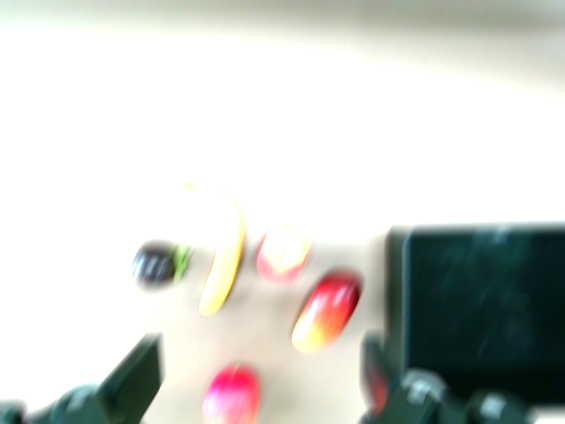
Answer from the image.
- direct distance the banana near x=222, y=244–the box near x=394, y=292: 24.9 centimetres
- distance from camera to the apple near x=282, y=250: 45.2 centimetres
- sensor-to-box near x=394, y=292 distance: 47.2 centimetres
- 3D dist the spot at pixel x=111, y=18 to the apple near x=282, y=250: 41.0 centimetres
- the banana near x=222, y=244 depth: 47.5 centimetres
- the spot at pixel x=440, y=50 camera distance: 49.9 centimetres
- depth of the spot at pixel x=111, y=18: 48.4 centimetres
